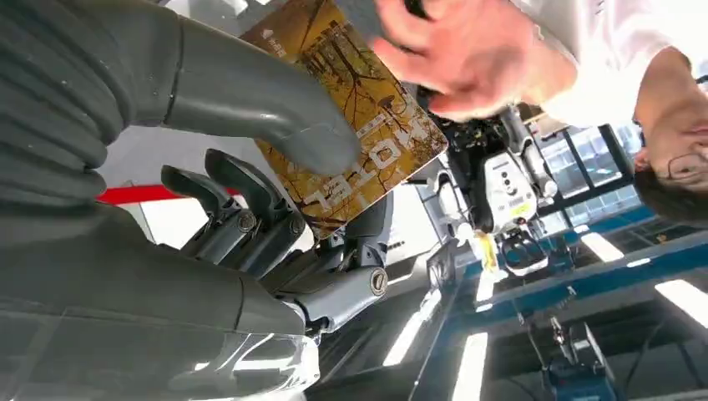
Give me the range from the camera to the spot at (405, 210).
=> The spot at (405, 210) sits about 308.8 in away.
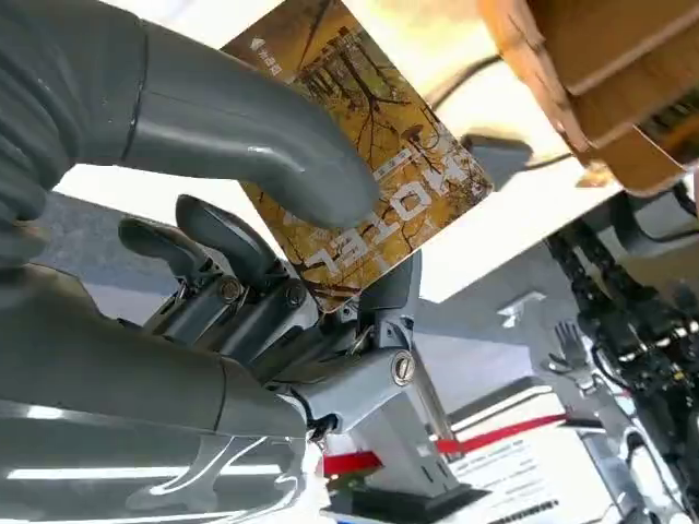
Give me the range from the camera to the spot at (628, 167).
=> The spot at (628, 167) sits about 8.1 in away.
